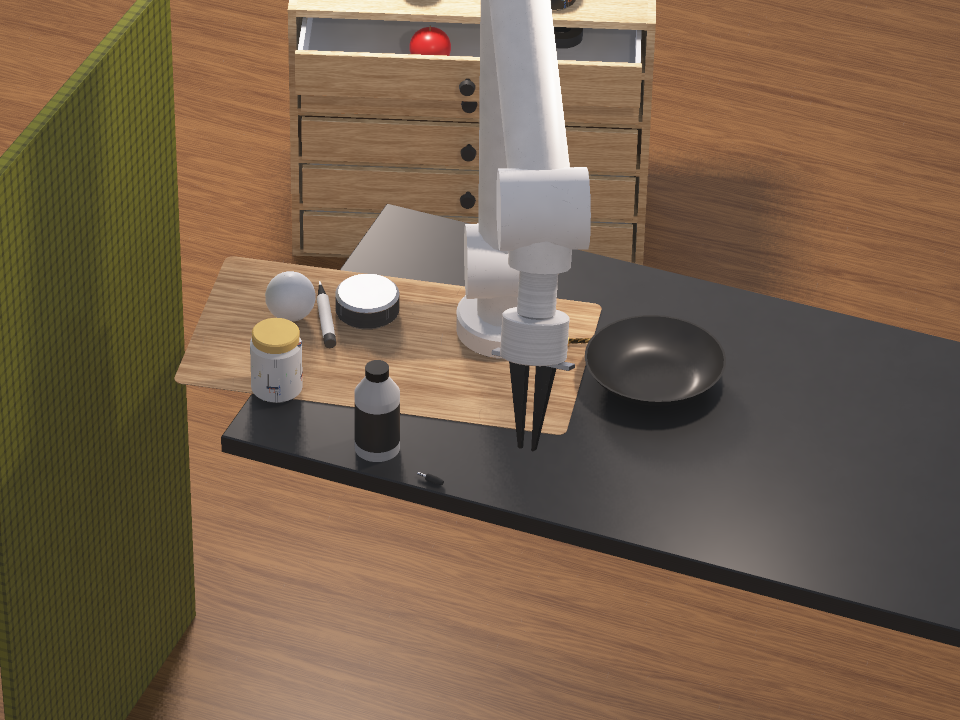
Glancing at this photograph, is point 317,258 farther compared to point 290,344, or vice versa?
point 317,258

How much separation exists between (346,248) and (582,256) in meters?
1.504

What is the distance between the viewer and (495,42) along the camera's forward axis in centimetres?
451.8

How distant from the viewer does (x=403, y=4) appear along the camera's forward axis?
625.5 cm

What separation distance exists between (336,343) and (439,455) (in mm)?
267

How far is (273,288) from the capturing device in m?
4.903

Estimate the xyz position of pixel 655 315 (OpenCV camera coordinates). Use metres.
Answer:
(0.231, -0.059, 4.903)

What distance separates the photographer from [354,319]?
4.916m

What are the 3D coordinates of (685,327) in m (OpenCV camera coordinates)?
(0.270, -0.043, 4.894)

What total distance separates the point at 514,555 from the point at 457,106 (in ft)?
2.786

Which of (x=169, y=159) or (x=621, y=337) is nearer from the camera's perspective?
(x=621, y=337)

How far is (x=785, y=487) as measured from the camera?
4685 millimetres

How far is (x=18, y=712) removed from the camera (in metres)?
5.203

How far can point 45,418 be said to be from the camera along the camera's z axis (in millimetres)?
5043

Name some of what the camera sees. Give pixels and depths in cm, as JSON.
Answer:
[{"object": "jar", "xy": [276, 360], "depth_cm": 475.2}, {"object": "can", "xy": [367, 301], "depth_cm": 491.8}]

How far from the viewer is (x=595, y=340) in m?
4.865

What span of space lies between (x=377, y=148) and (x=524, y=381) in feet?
6.450
